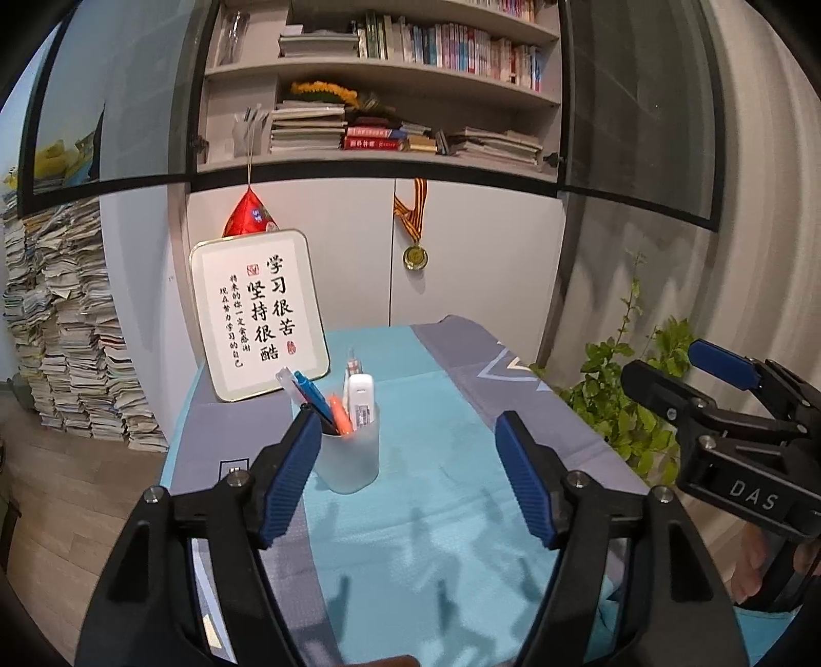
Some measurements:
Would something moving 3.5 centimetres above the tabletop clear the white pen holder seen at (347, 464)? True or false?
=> False
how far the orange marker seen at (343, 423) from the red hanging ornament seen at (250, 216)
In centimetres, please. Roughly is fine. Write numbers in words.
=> Fifty-two centimetres
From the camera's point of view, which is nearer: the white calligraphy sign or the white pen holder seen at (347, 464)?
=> The white pen holder
